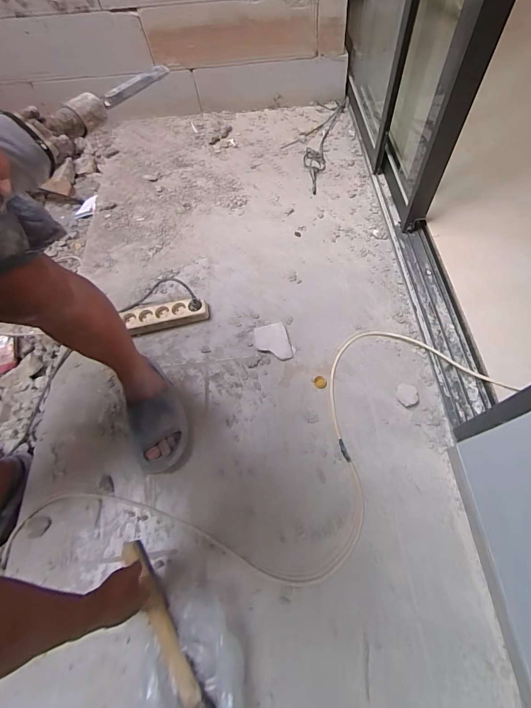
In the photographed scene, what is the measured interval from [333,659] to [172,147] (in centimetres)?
154.5

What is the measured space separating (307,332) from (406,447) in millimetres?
363

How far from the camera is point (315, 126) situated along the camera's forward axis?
129.2 cm

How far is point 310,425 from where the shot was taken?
35.10 inches

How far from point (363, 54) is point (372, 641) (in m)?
1.725

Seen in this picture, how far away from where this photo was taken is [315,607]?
767 mm

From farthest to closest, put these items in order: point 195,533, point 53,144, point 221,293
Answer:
point 221,293 > point 195,533 > point 53,144

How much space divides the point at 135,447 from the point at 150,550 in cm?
21.0

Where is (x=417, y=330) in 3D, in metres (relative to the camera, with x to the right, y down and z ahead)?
(0.410, -0.075, 0.942)

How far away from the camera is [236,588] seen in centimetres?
80.5

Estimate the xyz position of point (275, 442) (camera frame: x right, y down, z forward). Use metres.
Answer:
(0.031, 0.189, 0.895)

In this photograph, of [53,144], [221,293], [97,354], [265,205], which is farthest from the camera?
[265,205]

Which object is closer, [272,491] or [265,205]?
[272,491]

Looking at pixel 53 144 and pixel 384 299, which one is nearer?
pixel 53 144

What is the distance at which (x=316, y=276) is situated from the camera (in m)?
1.040

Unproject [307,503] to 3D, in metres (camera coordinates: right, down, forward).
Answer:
(0.097, 0.302, 0.839)

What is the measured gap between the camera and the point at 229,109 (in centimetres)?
134.4

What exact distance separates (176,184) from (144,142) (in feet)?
1.005

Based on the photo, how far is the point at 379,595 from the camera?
76.0 cm

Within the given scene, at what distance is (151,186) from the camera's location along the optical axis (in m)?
1.246

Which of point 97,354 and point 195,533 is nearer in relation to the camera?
point 97,354

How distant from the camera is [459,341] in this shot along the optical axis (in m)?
0.906

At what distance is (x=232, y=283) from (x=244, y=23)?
0.928 metres
